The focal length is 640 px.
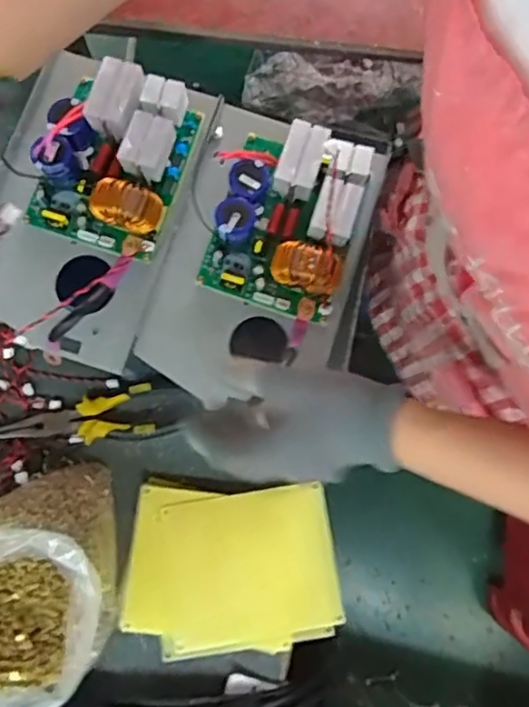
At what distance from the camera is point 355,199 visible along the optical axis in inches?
19.96

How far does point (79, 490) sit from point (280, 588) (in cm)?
20.6

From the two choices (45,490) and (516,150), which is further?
(45,490)

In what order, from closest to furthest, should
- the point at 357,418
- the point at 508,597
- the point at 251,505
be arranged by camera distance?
the point at 357,418 → the point at 251,505 → the point at 508,597

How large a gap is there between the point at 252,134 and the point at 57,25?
0.232m

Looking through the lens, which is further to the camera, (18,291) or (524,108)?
(18,291)

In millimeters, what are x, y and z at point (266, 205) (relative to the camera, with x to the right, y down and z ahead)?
(2, -137, 573)

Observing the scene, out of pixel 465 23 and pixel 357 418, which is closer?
pixel 465 23

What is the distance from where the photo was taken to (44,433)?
2.079 feet

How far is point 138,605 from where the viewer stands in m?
0.626

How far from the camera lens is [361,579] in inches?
55.06

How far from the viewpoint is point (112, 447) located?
2.138 feet

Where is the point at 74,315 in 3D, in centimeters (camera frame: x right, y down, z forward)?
(-15.7, -3.4, 53.0)

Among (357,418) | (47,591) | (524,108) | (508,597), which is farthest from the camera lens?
(508,597)

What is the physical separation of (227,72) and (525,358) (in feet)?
3.101

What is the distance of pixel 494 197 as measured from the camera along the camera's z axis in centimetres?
26.3

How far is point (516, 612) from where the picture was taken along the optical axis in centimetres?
129.7

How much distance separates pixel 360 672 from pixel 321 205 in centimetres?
113.3

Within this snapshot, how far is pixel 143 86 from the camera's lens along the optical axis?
0.520m

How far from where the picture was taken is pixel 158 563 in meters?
0.627

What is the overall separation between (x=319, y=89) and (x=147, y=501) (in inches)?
29.40

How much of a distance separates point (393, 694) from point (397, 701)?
13 mm

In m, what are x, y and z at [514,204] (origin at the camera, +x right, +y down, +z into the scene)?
(0.102, -0.062, 0.254)
